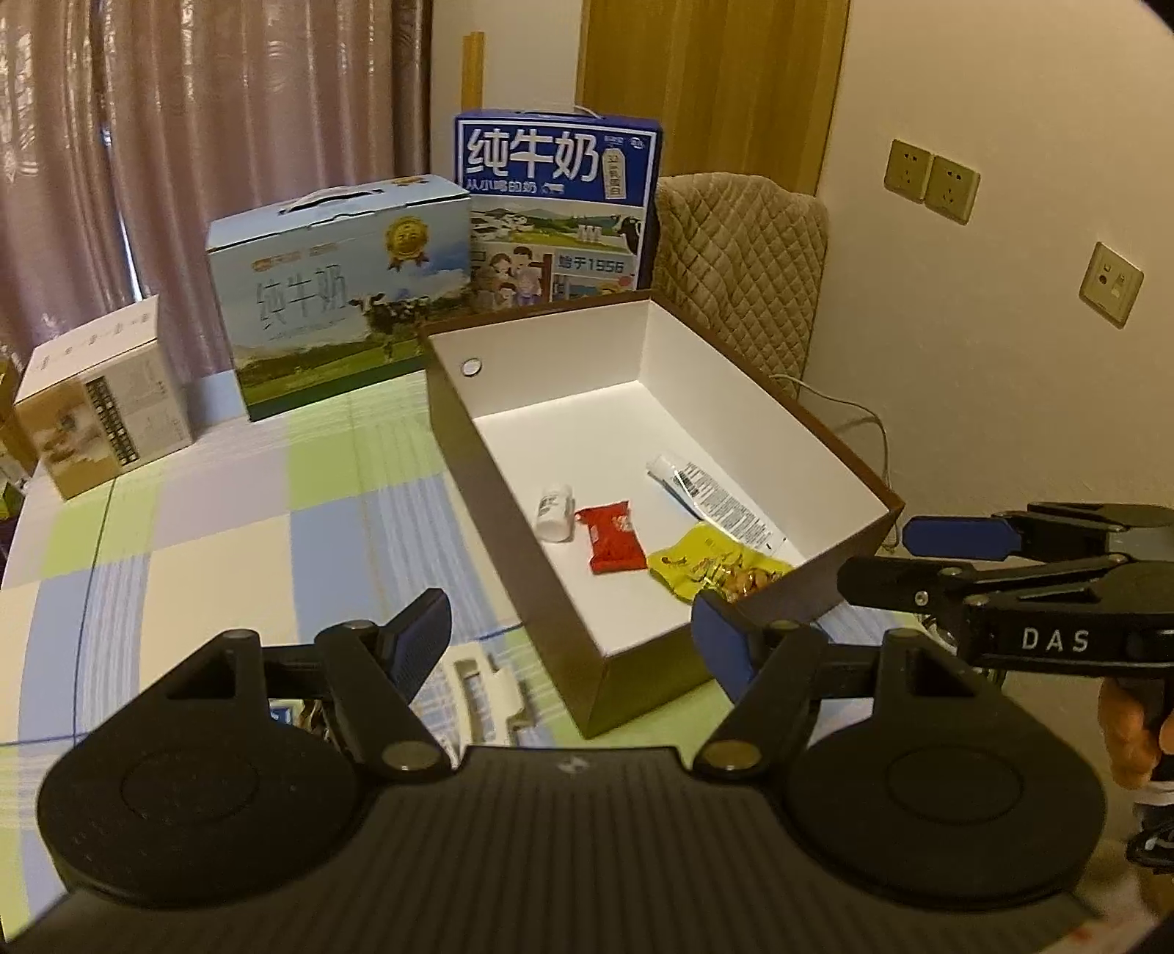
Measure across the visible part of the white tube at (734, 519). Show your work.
Actual size ~ 13.9 cm
Edges: (656, 459), (779, 555)
Size in pixels = sqrt((779 - 656)**2 + (555 - 459)**2) = 156 px
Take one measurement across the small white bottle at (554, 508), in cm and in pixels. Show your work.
Actual size ~ 4.5 cm
Edges: (551, 543), (556, 488)
Size in pixels = sqrt((556 - 551)**2 + (543 - 488)**2) = 55 px
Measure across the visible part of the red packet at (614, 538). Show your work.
Actual size ~ 3.6 cm
Edges: (591, 545), (635, 532)
Size in pixels = sqrt((635 - 591)**2 + (545 - 532)**2) = 46 px
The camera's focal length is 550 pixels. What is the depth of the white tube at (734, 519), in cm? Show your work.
Depth = focal length * actual size / size in pixels = 550 * 13.9 / 156 = 49.0 cm
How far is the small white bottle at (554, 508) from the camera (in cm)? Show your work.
Depth = focal length * actual size / size in pixels = 550 * 4.5 / 55 = 45.0 cm
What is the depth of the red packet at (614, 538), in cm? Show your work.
Depth = focal length * actual size / size in pixels = 550 * 3.6 / 46 = 43.0 cm
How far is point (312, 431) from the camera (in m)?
0.518
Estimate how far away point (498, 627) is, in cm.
38.1
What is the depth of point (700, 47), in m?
0.587
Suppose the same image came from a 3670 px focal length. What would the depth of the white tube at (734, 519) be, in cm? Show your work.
Depth = focal length * actual size / size in pixels = 3670 * 13.9 / 156 = 327.0 cm
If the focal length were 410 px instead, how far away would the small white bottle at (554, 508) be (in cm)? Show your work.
Depth = focal length * actual size / size in pixels = 410 * 4.5 / 55 = 33.5 cm
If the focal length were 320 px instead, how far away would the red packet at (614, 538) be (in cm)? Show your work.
Depth = focal length * actual size / size in pixels = 320 * 3.6 / 46 = 25.0 cm
